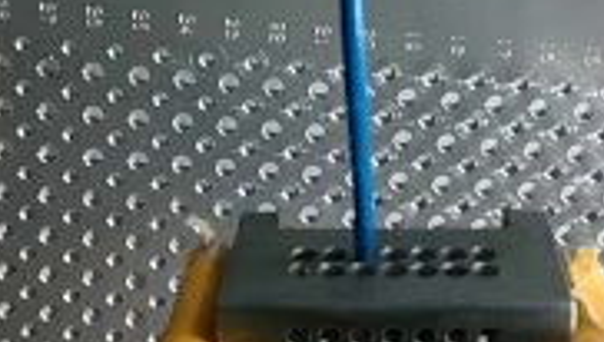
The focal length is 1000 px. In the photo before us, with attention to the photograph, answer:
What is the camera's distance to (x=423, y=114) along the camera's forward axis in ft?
1.468

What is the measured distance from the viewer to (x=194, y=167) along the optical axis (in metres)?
0.463

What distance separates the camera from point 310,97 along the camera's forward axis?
0.448 meters

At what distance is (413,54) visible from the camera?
0.438m

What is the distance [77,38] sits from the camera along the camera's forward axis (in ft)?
1.463

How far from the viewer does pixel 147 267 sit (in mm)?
481

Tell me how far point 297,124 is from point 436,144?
0.211ft

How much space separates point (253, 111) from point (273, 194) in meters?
0.040

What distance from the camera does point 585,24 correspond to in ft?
1.406

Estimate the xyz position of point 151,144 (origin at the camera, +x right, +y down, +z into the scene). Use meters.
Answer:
(-0.068, -0.012, 0.461)

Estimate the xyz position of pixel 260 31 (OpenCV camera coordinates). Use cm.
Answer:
(-1.8, -6.1, 44.0)

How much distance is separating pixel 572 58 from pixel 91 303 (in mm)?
253

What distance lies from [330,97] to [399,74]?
1.30 inches

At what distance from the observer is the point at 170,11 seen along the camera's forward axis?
439mm

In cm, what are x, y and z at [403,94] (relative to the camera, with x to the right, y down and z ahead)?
(4.6, -3.4, 44.8)

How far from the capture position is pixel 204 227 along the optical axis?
18.61 inches

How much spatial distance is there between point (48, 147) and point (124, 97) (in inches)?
1.72

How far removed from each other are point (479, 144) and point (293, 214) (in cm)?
9.2
